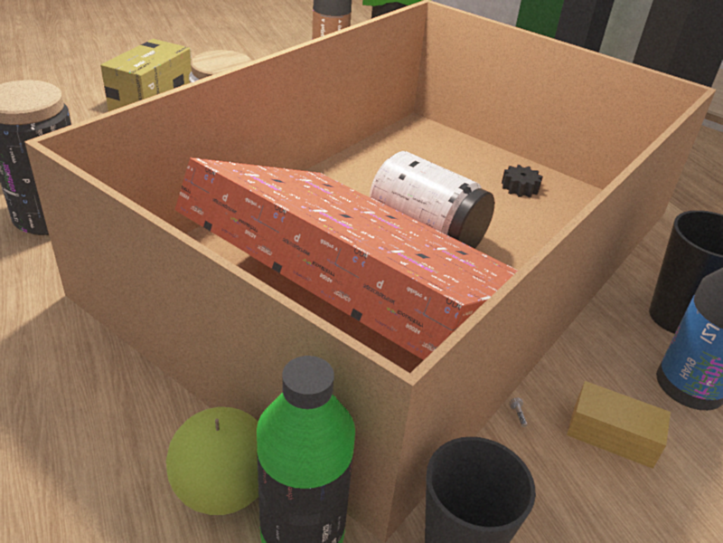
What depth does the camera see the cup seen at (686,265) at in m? 0.647
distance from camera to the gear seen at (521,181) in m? 0.871
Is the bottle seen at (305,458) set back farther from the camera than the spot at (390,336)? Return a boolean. False
